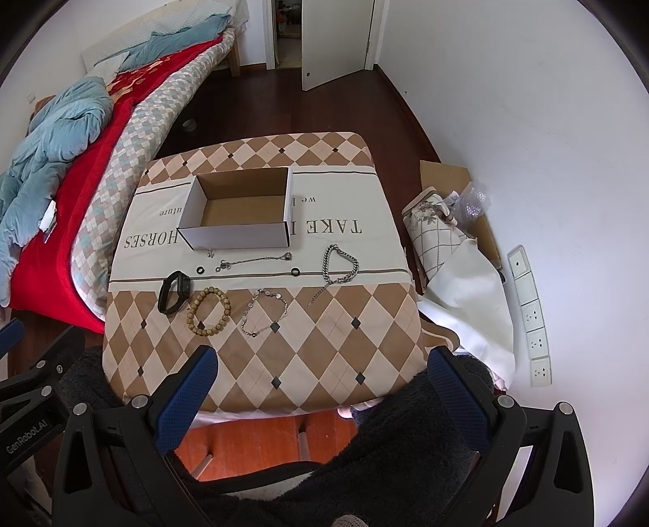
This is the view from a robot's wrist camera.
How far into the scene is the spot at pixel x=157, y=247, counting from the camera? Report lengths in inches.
16.1 inches.

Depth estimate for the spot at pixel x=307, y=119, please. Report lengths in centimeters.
126.9 centimeters from the camera.

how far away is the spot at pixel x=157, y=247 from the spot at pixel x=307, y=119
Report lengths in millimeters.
Somewhere around 1240 millimeters.

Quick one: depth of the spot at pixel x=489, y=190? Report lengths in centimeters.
Looks like 74.8 centimeters.

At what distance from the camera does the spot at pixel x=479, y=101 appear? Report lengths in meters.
It's 0.659 meters away.

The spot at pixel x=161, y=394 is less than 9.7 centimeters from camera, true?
yes

